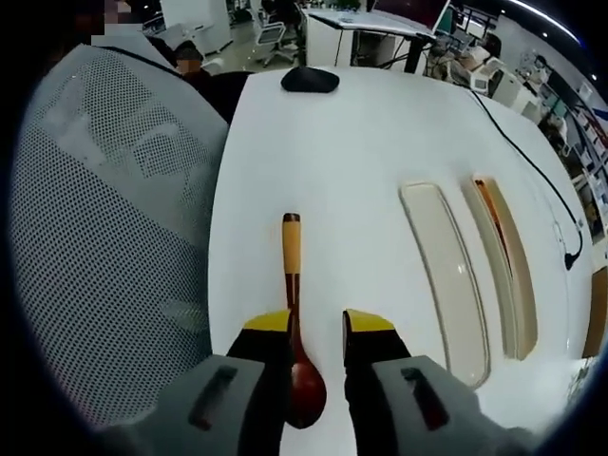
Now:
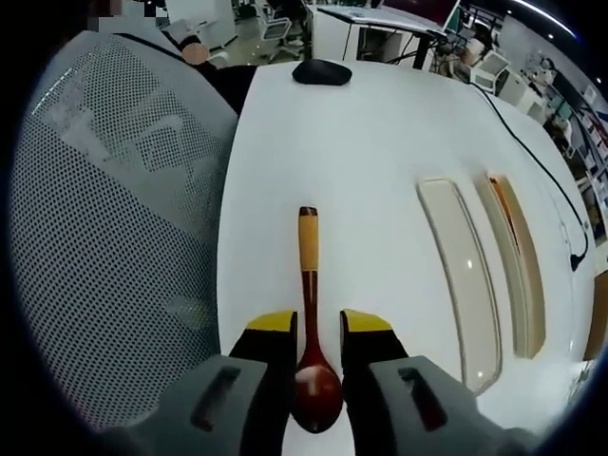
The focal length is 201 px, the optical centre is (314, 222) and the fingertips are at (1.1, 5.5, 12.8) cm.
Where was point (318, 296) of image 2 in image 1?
[300, 298]
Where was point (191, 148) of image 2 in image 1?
[185, 155]
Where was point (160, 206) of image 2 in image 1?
[155, 211]
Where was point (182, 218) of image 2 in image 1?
[177, 224]
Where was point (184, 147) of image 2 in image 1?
[179, 154]
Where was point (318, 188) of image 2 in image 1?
[303, 194]
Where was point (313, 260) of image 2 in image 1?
[296, 264]
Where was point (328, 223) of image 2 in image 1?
[311, 228]
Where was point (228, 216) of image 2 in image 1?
[218, 221]
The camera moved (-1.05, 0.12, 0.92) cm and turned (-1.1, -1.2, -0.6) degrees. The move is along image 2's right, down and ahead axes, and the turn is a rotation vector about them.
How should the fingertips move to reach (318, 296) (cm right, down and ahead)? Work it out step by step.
In image 1: (300, 298)
Lens distortion: small
Without the rotation = (300, 298) rotated by (1.1, 1.2, 0.6) degrees = (304, 293)
Parallax in x = 304 - 318 = -14 px
Pixels from centre = 304 - 314 = -10 px
Depth = (focal length * move right - pixels from centre * move ahead) / parallax = (201 * (-1.05) - (-10) * 0.92) / (-14) = (-211.05 - (-9.2)) / (-14) = -201.85 / (-14) = 14.4 cm
Right of the camera ≈ 0.3 cm
Down from the camera ≈ 5.6 cm
Offset = (right, down, depth) - fingertips = (0.3, 5.6, 14.4) - (1.1, 5.5, 12.8) = (-0.8, 0.1, 1.6) cm
Is that point where the fingertips would close? no
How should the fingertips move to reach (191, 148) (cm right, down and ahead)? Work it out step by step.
In image 1: (185, 155)
Lens distortion: too large to triangulate
Depth by eye ≈ 18.3 cm
Right of the camera ≈ -13.7 cm
Down from the camera ≈ -8.2 cm
Offset = (right, down, depth) - fingertips = (-13.7, -8.2, 18.3) - (1.1, 5.5, 12.8) = (-14.8, -13.7, 5.5) cm
Is that point where the fingertips would close? no
